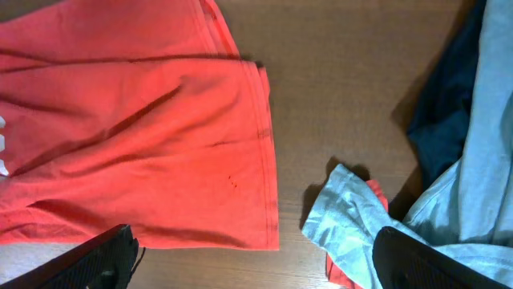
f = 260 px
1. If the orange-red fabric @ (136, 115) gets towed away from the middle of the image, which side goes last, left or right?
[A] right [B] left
A
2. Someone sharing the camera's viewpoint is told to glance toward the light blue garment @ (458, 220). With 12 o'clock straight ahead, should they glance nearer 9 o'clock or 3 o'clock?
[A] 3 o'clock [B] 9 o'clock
A
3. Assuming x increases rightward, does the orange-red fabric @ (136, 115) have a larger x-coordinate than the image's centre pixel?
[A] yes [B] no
B
